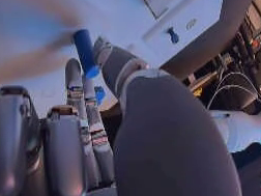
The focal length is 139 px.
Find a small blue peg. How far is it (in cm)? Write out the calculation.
Pixel: (85, 49)
Opposite edges: (79, 30), (92, 76)
Size in pixels = √((92 − 79)² + (76 − 30)²) = 48 px
True size ≈ 4.2 cm
Distance = focal length × true size ÷ size in pixels = 139 × 4.2 ÷ 48 = 12.2 cm
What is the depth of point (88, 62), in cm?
11.7
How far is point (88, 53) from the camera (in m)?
0.118
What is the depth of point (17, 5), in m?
0.077
